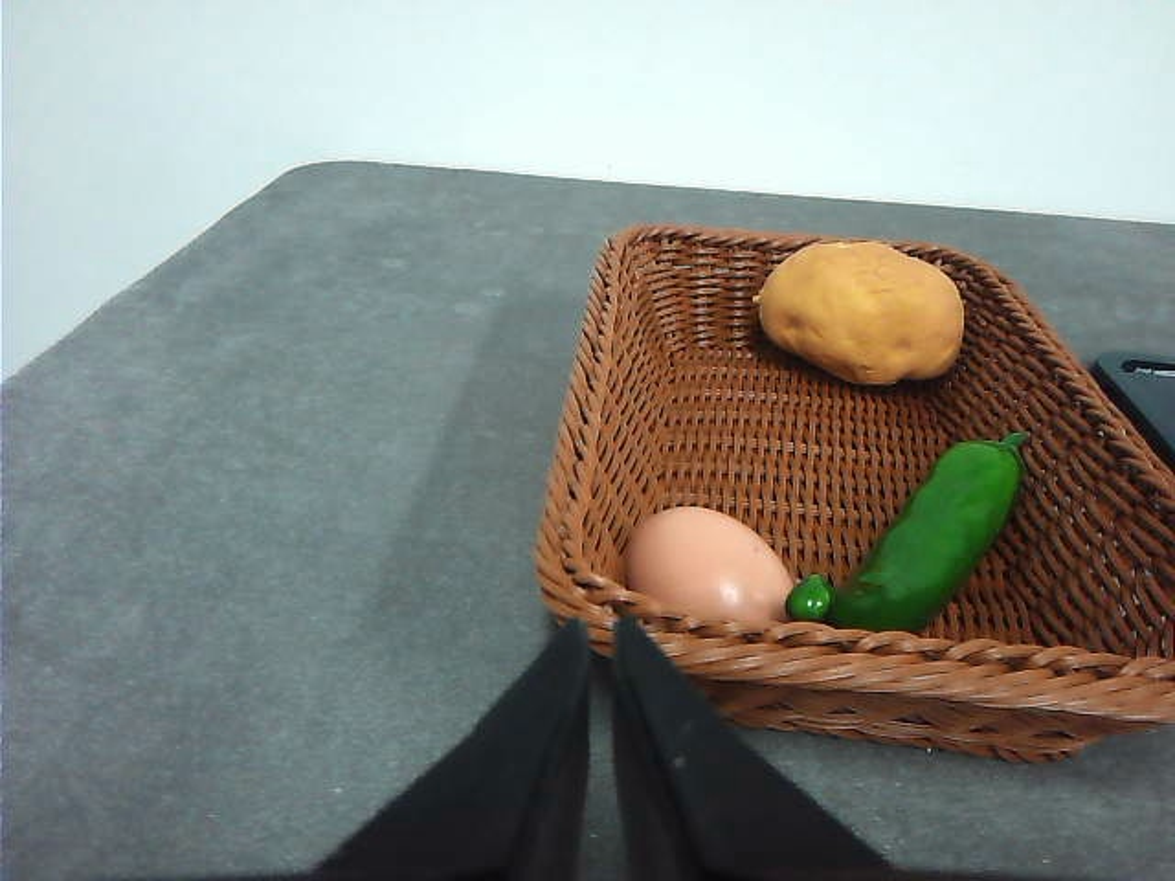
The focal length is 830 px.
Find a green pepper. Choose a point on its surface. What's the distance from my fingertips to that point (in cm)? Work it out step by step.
Where the fingertips would meet: pixel (607, 641), depth: about 12.3 cm
Green pepper: pixel (948, 524), depth: about 27.7 cm
Ahead = object depth - fingertip depth = 27.7 - 12.3 = 15.4 cm
Right of the fingertips: about 11.4 cm
Down from the fingertips: about -0.2 cm
Total distance = sqrt(ahead^2 + right^2 + down^2) = sqrt(15.4^2 + 11.4^2 + (-0.2)^2) = 19.2 cm
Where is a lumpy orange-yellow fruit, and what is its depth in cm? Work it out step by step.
Pixel: (863, 311)
Opposite edges: (771, 272), (957, 351)
Span in the image = sqrt((957 - 771)^2 + (351 - 272)^2) = 202 px
Real span: about 9.2 cm
Depth = focal length * real span / span in the image = 830 * 9.2 / 202 = 37.8 cm
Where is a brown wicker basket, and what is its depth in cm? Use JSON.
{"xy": [1047, 659], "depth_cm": 19.6}
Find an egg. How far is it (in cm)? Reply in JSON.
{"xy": [691, 558], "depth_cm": 24.3}
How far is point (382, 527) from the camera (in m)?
0.318
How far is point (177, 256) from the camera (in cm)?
52.3
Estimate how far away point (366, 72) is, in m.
0.671
